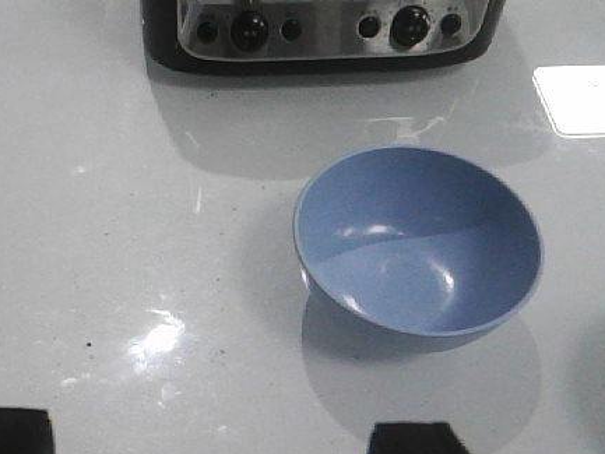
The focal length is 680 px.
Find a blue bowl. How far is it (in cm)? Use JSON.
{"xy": [418, 239], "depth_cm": 43.3}
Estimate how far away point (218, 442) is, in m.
0.37
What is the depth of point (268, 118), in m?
0.51
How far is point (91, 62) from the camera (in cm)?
54.2
